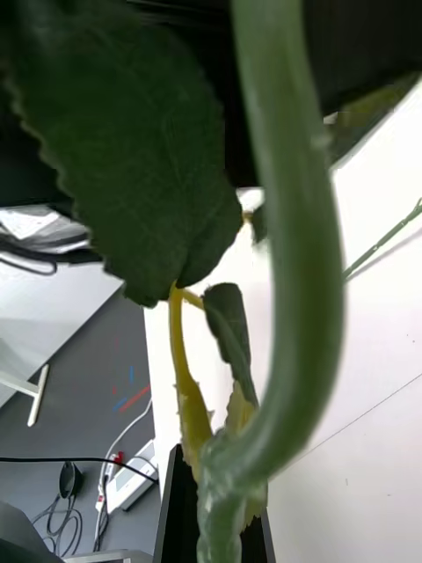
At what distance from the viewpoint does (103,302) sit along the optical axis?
282.5 cm

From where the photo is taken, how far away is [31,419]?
2.58 m

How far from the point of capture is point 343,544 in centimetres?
22.7

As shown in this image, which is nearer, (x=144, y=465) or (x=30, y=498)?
(x=144, y=465)

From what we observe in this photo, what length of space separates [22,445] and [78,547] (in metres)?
1.25

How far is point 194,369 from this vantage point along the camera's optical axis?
435 millimetres

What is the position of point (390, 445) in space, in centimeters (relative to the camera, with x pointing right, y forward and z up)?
(12.9, 23.9, -11.4)

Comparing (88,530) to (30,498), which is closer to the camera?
(88,530)

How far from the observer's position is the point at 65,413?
227.5 centimetres

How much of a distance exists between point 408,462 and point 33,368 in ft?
10.89

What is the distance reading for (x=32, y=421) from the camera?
255.2 centimetres

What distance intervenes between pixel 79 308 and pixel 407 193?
2756mm

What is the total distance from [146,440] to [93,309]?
1.51m

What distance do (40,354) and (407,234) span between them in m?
3.16

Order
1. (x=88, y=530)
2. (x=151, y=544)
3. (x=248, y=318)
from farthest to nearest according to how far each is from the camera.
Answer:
1. (x=88, y=530)
2. (x=151, y=544)
3. (x=248, y=318)

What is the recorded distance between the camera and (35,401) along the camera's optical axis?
106.54 inches

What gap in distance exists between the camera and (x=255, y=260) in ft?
1.55

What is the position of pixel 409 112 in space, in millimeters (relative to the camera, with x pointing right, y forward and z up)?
(249, 420, 210)

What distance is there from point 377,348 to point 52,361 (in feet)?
10.25

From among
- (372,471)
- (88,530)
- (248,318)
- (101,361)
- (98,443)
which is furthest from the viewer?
(101,361)

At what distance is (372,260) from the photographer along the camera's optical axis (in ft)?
1.10

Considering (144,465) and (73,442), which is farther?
(73,442)

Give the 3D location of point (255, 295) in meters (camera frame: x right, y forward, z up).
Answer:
(0.061, 0.432, -0.015)
